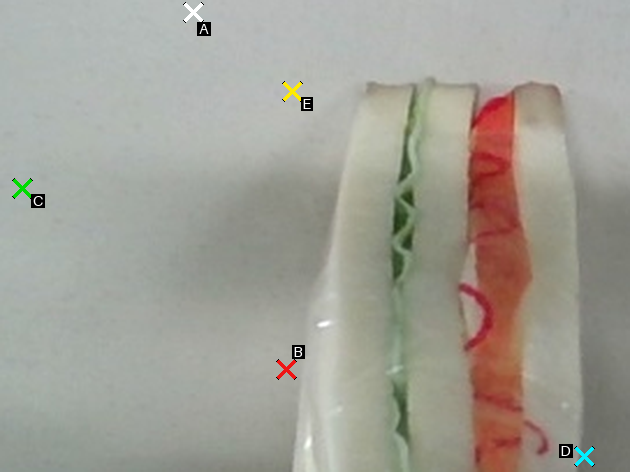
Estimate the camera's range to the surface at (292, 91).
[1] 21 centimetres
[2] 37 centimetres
[1] 21 centimetres

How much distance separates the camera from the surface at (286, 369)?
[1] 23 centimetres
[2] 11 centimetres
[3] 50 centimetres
[1] 23 centimetres

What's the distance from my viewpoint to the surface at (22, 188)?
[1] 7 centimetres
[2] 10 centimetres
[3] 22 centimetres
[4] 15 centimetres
[3] 22 centimetres

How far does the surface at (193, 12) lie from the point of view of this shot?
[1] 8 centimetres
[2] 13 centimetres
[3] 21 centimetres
[3] 21 centimetres

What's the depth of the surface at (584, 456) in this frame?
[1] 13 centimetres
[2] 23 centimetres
[2] 23 centimetres

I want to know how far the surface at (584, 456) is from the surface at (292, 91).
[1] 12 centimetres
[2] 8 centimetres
[1] 12 centimetres

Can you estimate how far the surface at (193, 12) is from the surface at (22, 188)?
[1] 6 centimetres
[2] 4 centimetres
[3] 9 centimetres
[1] 6 centimetres

